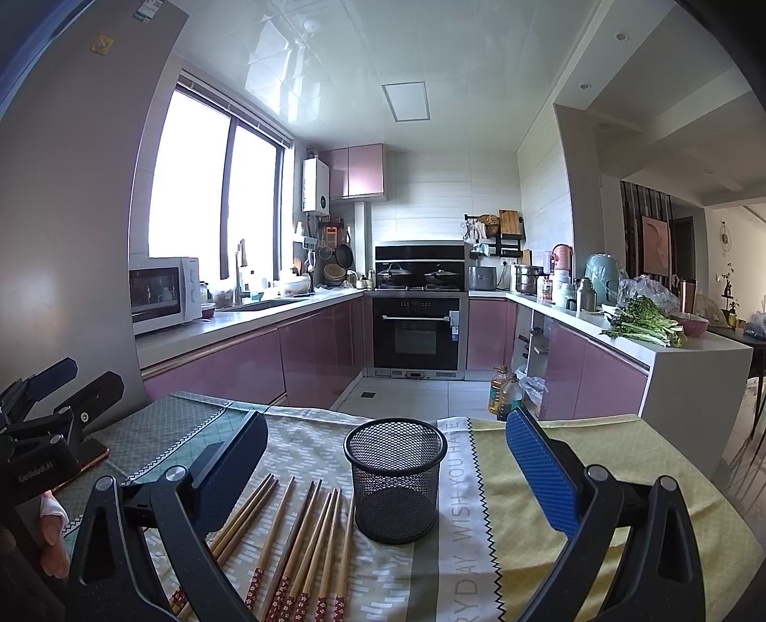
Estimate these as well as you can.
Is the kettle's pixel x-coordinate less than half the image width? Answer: No.
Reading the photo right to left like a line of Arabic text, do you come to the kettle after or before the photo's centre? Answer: Before.
